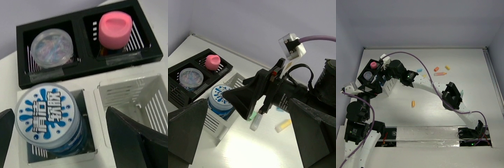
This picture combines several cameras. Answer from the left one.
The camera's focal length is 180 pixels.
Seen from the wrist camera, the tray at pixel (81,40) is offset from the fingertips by 0.027 metres right.
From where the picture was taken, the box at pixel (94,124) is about 0.194 metres away.
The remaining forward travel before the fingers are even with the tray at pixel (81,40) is 0.127 metres.
